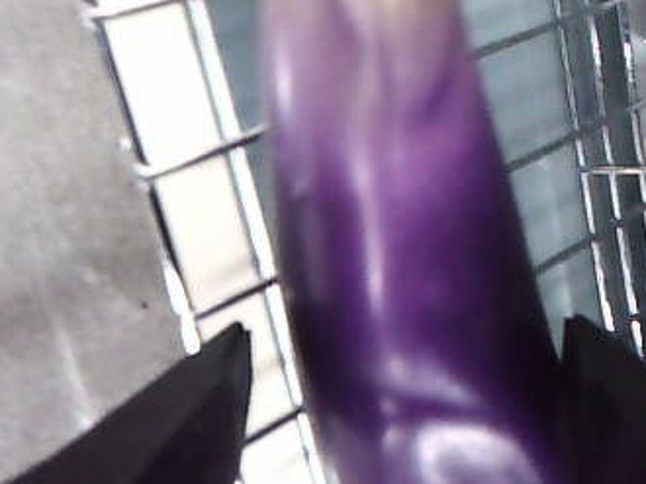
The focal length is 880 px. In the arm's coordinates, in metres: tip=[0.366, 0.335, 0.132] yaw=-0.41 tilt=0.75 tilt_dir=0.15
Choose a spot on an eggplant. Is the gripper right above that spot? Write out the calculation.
Eggplant: at (410, 257)
Where the gripper would land: (412, 348)
Offset right in the image ≈ -0.007 m
Offset up in the image ≈ 0.013 m
Image right, in the arm's axes = (cos(yaw), sin(yaw)) = (cos(-0.41), sin(-0.41)) = (0.917, -0.399)
Image up, in the arm's axes = (-sin(yaw), cos(yaw)) = (0.399, 0.917)
Move = offset right × image right + offset up × image up = -0.007 × (0.917, -0.399) + 0.013 × (0.399, 0.917) = (-0.001, 0.015) m
New position = tip + move = (0.366, 0.335) + (-0.001, 0.015) = (0.365, 0.350) m
Distance to move = √((-0.001)² + 0.015²) = 0.015 m
Lined up (within 0.02 m)? 0.015 < 0.02, so yes
